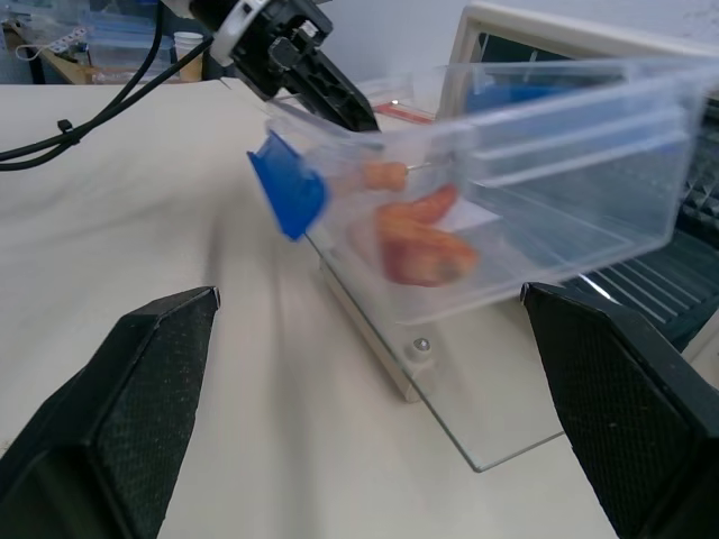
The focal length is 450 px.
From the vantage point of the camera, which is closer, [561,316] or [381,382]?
[561,316]

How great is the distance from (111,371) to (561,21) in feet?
1.075

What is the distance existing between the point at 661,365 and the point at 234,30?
254mm

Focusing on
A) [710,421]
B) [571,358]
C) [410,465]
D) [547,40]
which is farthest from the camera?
[547,40]

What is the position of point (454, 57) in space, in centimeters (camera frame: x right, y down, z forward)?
(8.5, -17.7, 36.8)

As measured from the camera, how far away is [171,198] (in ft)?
1.283

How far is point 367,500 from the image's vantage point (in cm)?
19.1

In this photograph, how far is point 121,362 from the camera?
64 millimetres

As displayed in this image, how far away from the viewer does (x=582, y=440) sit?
7.6 cm

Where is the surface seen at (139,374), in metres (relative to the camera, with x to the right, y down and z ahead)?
(-0.032, 0.016, 0.065)

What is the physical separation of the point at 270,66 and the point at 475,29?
190mm

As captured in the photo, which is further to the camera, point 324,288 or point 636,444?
point 324,288

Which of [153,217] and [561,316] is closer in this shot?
[561,316]

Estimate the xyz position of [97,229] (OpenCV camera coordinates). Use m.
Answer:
(-0.198, -0.030, 0.340)

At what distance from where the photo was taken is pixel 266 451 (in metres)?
0.205

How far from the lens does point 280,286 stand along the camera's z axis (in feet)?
1.016

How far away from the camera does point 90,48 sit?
0.956 meters

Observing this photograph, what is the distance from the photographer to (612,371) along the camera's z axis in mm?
68

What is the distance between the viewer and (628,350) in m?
0.067

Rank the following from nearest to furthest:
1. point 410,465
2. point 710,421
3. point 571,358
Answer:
1. point 710,421
2. point 571,358
3. point 410,465

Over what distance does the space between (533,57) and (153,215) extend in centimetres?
32.2

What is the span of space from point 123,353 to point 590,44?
306mm
